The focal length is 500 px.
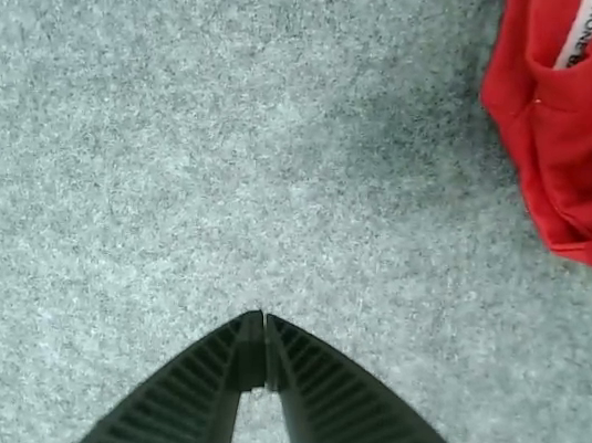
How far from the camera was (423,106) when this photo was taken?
18.2cm

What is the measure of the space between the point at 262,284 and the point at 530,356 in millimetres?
108

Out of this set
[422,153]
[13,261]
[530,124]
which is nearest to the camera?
[530,124]

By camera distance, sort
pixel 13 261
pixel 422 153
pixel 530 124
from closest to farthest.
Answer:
pixel 530 124 → pixel 422 153 → pixel 13 261

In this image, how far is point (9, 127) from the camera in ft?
0.700

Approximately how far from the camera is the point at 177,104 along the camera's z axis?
0.650 feet

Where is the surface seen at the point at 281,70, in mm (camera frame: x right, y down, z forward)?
(-5, -56, 189)

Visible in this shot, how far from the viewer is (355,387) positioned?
99 millimetres

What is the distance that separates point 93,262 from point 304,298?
0.311 feet

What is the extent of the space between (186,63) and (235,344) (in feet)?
0.401

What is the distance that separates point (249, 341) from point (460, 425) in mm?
128

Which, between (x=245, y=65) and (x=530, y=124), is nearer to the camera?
(x=530, y=124)

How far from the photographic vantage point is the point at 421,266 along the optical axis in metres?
0.193

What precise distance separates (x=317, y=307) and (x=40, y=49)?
15.3 cm

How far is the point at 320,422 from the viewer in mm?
90

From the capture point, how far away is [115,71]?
0.200 metres

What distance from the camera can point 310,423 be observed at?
91 mm

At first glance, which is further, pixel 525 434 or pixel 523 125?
pixel 525 434

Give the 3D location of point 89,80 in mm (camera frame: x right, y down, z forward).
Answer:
(-83, -57, 203)

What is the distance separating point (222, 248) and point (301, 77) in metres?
0.074

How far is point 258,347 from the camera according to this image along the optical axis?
0.392 ft

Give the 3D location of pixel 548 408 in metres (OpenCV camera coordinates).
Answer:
(0.098, 0.073, 0.193)

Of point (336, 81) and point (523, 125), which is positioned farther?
point (336, 81)
